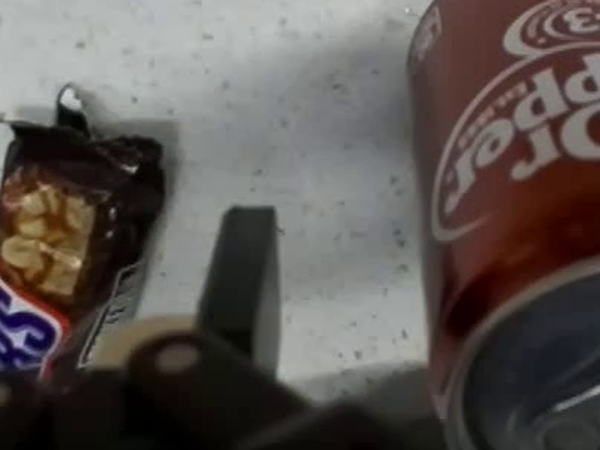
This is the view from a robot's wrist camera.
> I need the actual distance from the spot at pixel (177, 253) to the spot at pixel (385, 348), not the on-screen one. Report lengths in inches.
Roughly 2.3 inches
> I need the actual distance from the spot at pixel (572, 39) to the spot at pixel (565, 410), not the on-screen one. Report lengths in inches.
Roughly 2.6 inches
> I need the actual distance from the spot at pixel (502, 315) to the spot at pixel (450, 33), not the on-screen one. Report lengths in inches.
Roughly 3.1 inches
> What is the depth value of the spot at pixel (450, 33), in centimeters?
Roughly 20.8 centimeters
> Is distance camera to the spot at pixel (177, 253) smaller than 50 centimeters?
Yes
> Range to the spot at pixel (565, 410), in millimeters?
Roughly 153 millimeters
